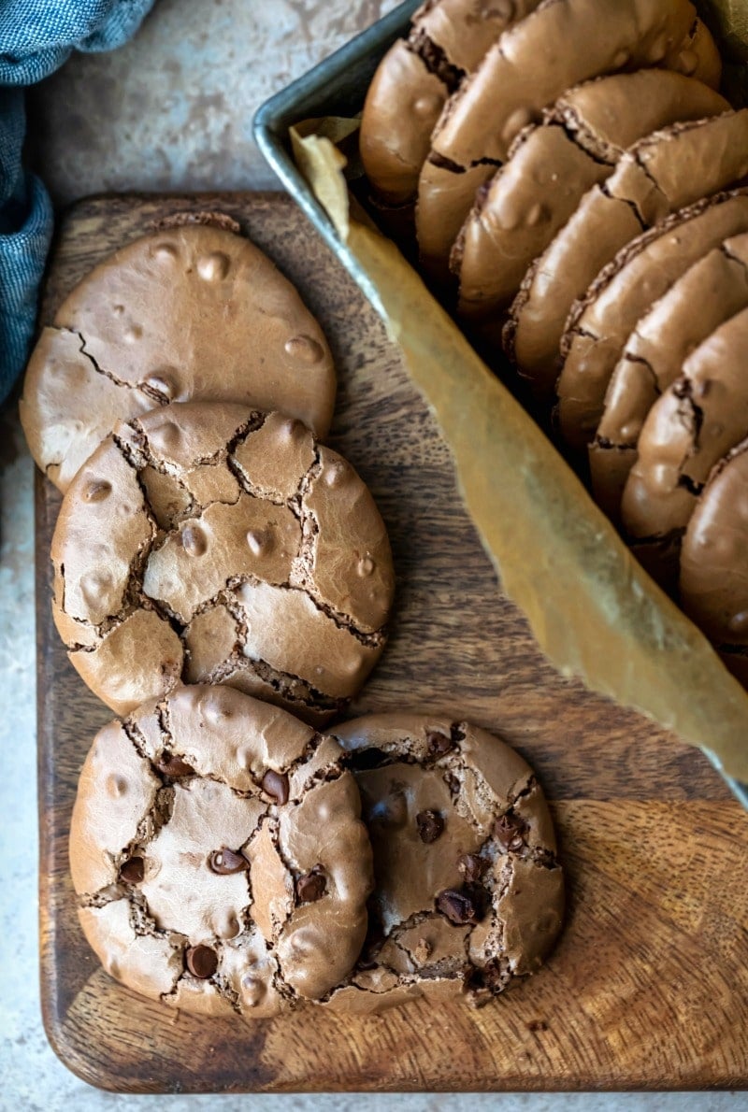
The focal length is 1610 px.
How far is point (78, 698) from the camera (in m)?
0.441
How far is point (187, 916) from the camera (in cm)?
40.9
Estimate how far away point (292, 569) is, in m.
0.419
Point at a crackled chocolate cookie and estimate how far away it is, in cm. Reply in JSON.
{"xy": [220, 563], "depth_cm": 41.5}
